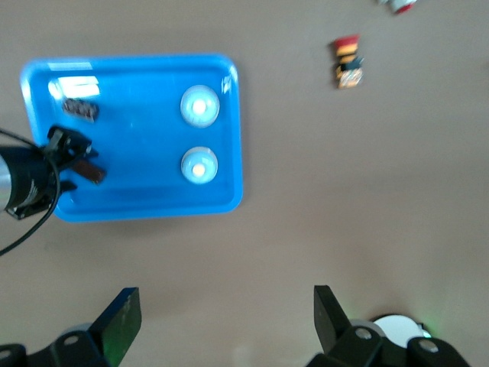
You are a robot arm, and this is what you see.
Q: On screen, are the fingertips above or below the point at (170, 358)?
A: Above.
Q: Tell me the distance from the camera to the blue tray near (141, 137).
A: Roughly 51 centimetres.
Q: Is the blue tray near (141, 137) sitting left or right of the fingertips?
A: Left.
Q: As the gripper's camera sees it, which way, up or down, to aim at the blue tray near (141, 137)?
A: Up.
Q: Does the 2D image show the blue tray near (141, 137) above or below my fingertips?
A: Above.
